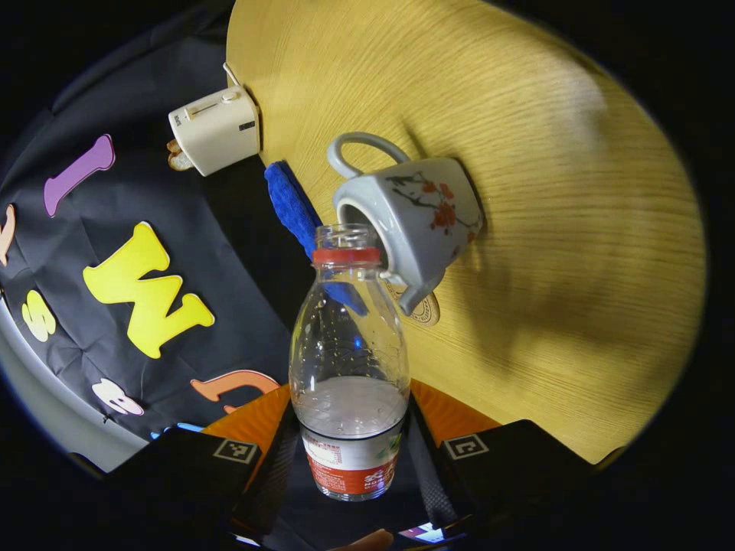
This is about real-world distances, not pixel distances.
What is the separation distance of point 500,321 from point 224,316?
0.609m

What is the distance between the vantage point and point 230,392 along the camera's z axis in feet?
1.976

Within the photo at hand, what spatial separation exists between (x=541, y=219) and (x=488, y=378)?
20.2cm

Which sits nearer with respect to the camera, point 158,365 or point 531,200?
point 531,200

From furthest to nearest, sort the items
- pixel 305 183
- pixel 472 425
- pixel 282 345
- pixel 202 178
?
pixel 282 345, pixel 202 178, pixel 305 183, pixel 472 425

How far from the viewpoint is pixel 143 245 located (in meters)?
0.411

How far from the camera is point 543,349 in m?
0.129

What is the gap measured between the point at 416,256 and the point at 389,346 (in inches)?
1.67

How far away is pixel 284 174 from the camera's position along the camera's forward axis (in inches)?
14.15

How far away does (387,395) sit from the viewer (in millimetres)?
90

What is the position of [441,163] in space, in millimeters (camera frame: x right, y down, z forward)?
(36, -62, 104)

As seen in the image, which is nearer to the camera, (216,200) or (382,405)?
(382,405)

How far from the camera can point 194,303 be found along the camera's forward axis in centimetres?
50.3

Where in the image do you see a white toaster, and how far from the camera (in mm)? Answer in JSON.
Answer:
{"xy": [215, 130], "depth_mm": 276}

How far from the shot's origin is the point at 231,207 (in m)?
0.502

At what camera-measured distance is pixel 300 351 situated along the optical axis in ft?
0.305

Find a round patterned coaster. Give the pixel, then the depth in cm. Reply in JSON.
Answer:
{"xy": [427, 312], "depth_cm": 24.5}

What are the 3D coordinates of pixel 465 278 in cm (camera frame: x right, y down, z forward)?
(7.3, 0.3, 17.2)

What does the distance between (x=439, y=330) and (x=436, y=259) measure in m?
0.177

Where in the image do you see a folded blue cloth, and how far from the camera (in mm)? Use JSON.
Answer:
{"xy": [290, 203], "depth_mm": 390}
